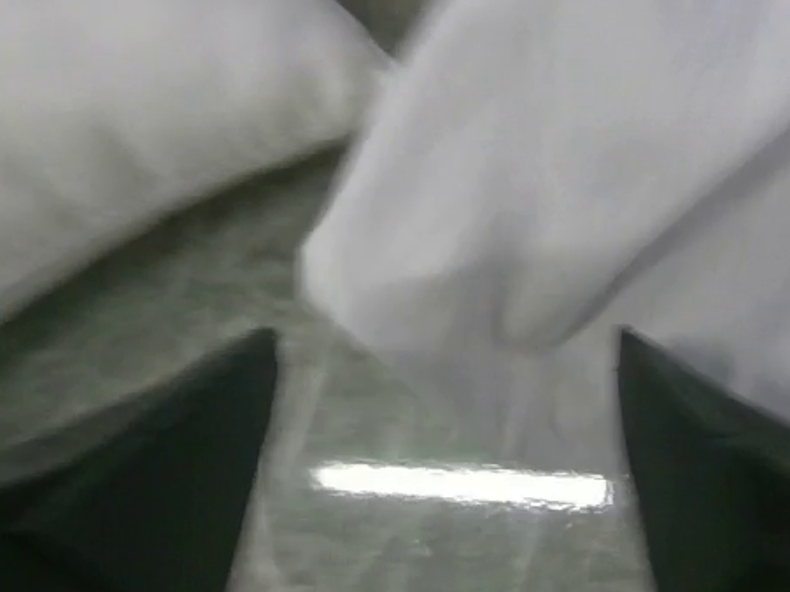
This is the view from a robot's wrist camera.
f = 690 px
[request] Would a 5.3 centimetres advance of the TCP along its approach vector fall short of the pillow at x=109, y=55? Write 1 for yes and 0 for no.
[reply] 1
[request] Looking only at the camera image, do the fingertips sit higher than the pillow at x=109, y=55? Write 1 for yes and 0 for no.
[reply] 0.
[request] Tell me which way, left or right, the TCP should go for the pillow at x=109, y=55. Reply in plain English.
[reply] From the hand's current position, the pillow at x=109, y=55 is to the left.
